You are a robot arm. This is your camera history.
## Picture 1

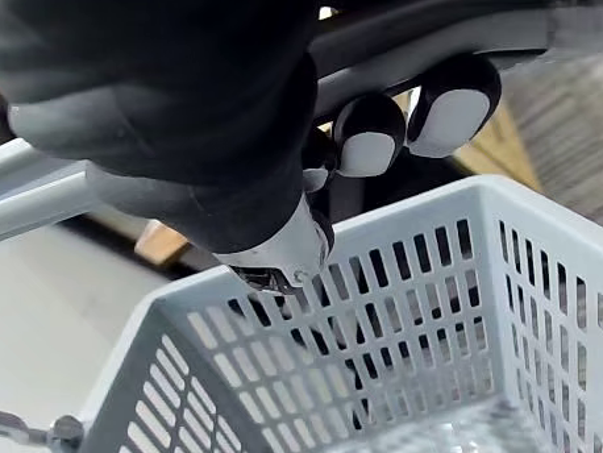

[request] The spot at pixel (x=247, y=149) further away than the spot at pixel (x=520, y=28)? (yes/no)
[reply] no
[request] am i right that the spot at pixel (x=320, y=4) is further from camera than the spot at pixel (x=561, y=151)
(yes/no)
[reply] no
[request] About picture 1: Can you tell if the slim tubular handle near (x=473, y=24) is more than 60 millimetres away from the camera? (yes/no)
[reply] yes
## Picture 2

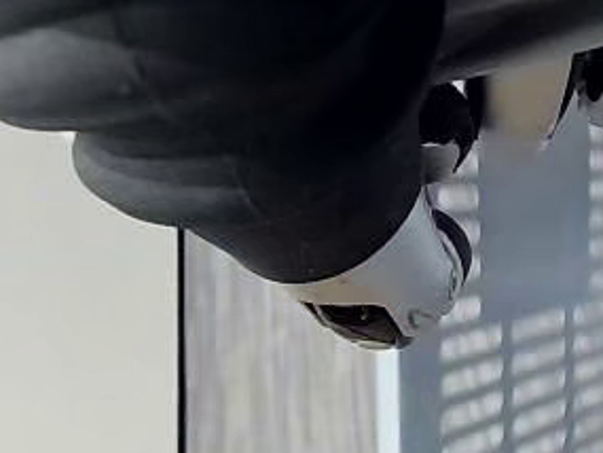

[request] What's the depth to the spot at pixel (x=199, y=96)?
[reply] 61 millimetres
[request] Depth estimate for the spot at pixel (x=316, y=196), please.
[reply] 79 millimetres
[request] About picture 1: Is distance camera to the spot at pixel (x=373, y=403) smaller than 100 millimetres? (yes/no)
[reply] no
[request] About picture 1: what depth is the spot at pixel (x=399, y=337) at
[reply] 328 millimetres
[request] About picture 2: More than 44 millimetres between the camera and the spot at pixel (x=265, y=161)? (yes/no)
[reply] yes
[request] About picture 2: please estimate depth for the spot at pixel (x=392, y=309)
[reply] 118 millimetres
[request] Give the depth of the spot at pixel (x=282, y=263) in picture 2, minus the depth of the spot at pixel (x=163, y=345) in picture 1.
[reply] -197 millimetres
